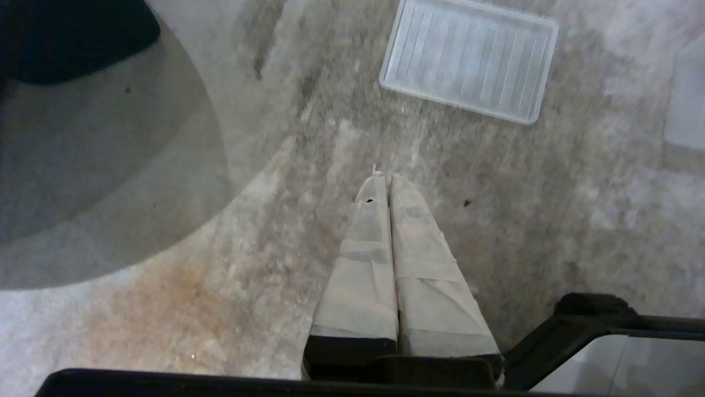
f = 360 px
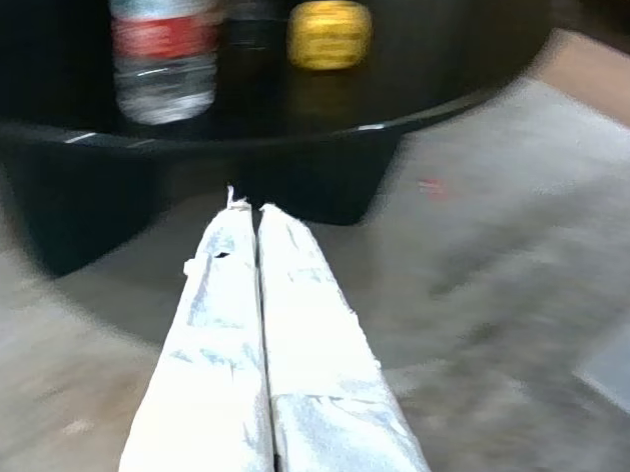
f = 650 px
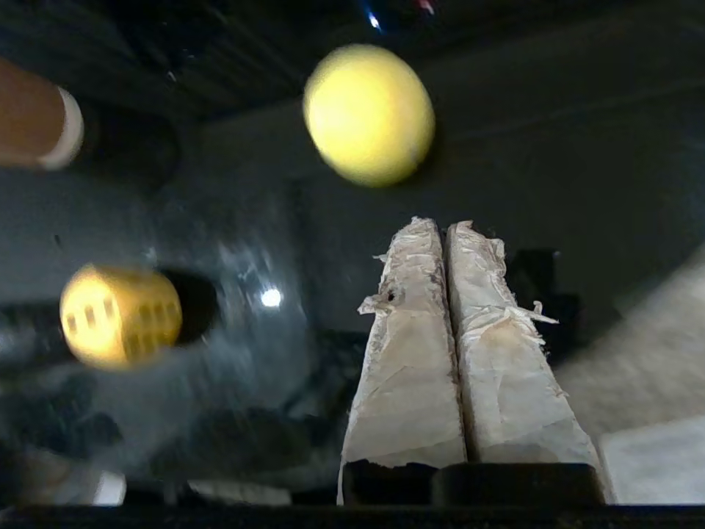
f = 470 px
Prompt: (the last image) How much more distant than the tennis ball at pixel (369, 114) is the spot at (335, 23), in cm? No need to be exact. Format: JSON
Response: {"value_cm": 8}

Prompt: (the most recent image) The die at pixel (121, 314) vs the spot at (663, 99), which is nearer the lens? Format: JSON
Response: {"value": "spot at (663, 99)"}

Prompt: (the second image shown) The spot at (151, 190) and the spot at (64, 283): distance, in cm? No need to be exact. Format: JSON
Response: {"value_cm": 21}

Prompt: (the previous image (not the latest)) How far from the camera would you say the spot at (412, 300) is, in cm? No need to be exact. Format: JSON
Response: {"value_cm": 103}

